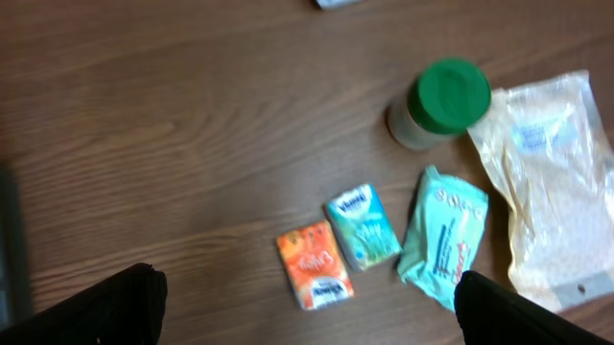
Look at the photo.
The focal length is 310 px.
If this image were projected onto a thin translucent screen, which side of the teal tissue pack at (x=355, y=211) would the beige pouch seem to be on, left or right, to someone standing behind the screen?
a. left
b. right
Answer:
a
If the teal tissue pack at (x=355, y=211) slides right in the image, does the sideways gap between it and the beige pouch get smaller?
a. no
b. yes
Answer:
b
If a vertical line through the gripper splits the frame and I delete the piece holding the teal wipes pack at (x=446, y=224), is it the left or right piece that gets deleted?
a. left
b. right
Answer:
b
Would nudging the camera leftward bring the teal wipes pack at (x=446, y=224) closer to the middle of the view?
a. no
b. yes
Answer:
a
